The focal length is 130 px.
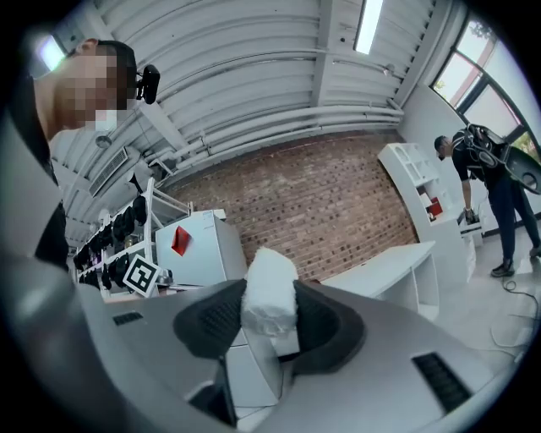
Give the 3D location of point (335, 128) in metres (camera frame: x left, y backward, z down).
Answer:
(-0.975, -1.656, -1.398)

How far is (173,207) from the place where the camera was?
3.711 feet

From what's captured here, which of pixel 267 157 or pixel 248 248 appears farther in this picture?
pixel 267 157

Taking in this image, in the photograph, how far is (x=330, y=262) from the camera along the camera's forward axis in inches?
47.26

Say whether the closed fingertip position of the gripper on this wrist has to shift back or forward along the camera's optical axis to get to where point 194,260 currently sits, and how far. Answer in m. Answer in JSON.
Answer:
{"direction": "forward", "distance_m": 0.572}

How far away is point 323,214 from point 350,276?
2.233 feet

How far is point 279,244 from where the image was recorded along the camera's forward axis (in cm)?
128.7

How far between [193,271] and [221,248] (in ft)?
0.745

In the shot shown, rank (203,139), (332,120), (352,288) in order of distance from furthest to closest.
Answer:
(332,120)
(203,139)
(352,288)

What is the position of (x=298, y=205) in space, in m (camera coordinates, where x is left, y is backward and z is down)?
(-0.282, -1.389, -0.137)

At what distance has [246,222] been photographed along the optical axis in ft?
4.510

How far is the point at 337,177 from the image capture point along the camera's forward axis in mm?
1459

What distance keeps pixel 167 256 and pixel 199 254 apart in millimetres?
272

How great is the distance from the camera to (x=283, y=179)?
4.885ft

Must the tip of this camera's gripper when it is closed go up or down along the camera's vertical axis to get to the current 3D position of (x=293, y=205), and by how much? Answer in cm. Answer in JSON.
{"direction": "up", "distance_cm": 19.0}

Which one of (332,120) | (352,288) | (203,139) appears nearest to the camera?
(352,288)

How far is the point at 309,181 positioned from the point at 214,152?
48.76 inches

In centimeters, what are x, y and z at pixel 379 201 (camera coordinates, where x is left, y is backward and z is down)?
(-134.2, -133.8, -20.0)

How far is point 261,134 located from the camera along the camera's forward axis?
1.405m

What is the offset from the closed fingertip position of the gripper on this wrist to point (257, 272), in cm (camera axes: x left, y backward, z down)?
(0.7, -0.2, -0.3)

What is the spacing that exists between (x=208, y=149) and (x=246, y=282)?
1.754m

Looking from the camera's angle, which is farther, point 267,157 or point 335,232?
point 267,157

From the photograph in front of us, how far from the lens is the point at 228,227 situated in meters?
1.020

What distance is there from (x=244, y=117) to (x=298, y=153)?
0.921 m

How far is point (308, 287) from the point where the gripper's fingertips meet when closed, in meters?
0.038

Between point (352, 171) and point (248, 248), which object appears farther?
point (352, 171)

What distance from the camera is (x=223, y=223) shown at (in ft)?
3.039
